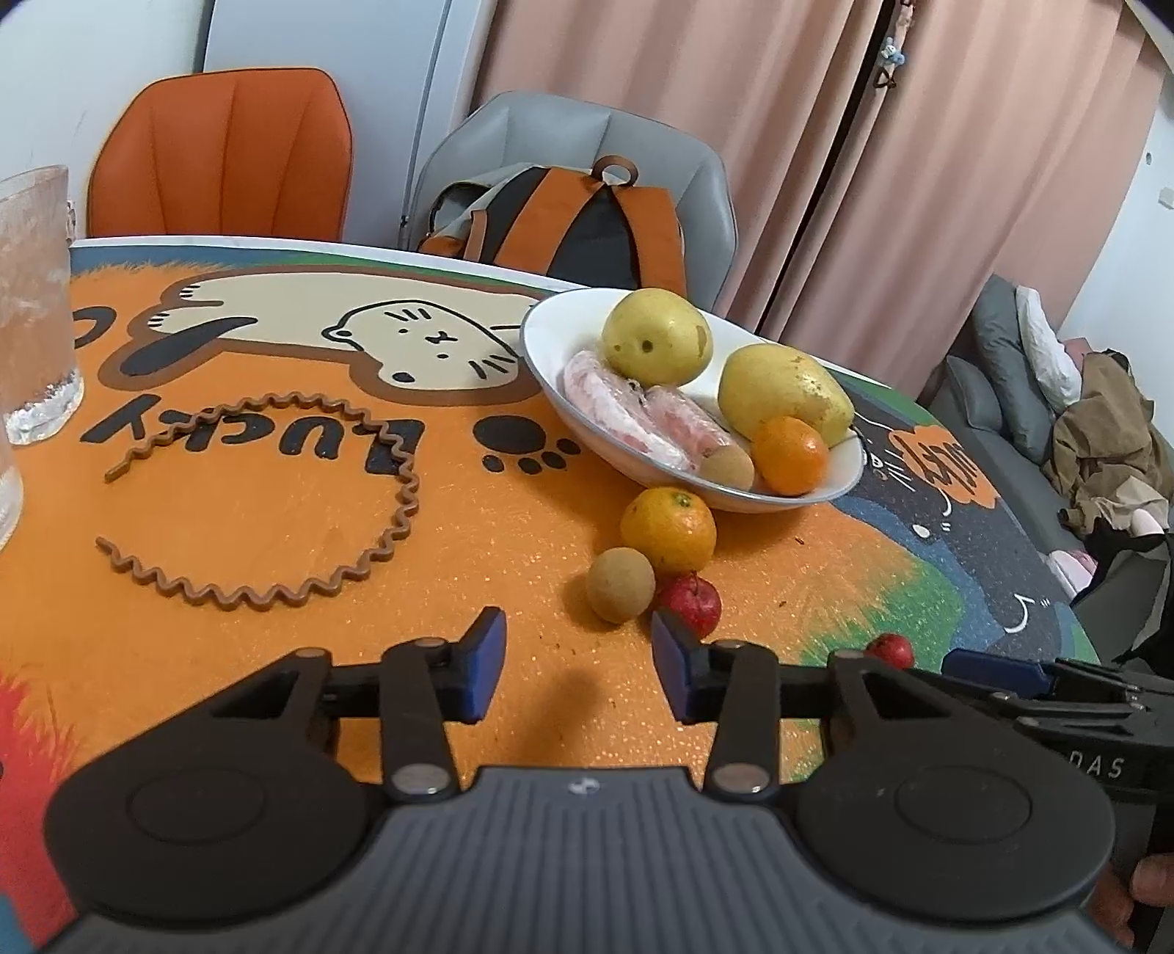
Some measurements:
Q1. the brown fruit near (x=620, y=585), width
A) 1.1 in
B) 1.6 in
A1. A

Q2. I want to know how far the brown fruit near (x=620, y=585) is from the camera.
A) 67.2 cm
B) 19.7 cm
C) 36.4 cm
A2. B

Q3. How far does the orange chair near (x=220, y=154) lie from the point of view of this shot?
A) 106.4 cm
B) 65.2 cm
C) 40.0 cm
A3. B

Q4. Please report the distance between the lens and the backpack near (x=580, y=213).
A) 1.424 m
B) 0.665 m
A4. B

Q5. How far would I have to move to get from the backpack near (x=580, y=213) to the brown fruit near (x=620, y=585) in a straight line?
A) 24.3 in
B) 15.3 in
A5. A

